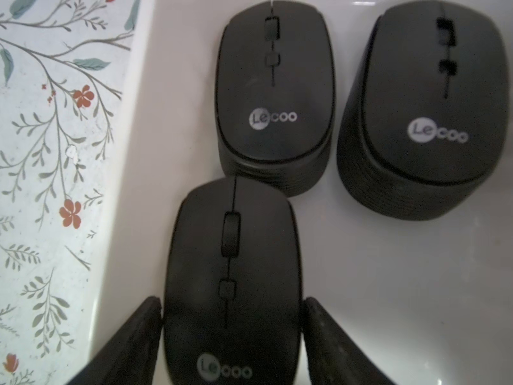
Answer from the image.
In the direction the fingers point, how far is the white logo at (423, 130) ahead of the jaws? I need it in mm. 28 millimetres.
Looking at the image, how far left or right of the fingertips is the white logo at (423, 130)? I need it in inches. Estimate: 3.1 inches to the right.
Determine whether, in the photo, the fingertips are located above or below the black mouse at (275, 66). The fingertips appear below the black mouse at (275, 66) in the photo.
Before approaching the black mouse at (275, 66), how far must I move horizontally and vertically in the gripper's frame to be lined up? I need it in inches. It's 0.8 inches to the right and 3.6 inches up.
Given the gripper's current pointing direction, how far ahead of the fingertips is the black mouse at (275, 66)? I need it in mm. I'd say 53 millimetres.
